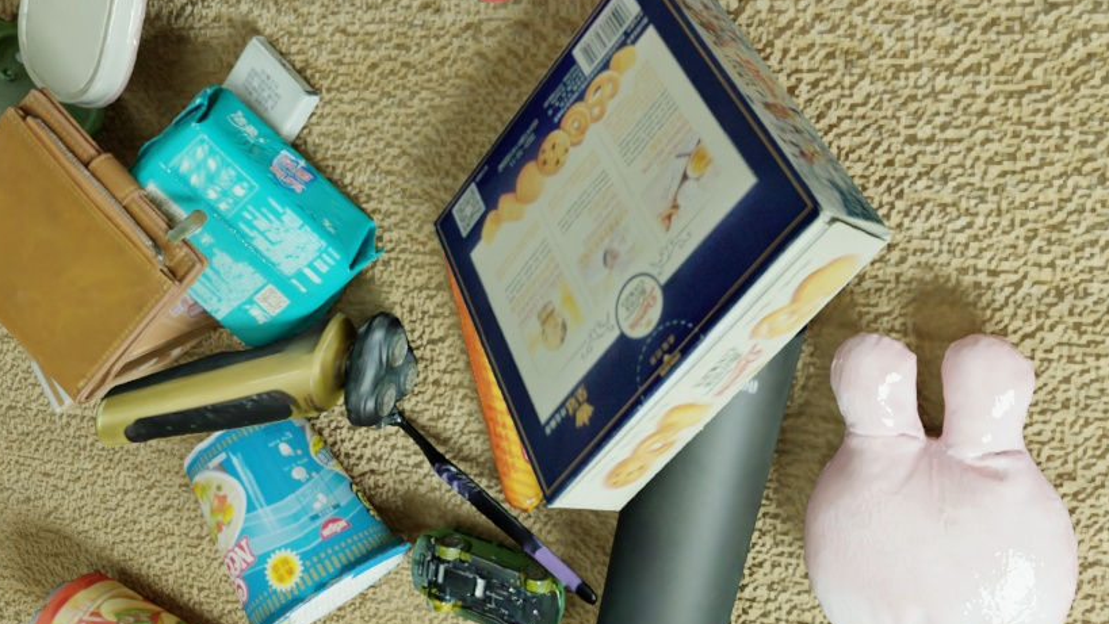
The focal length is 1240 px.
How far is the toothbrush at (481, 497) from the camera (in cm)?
66.5
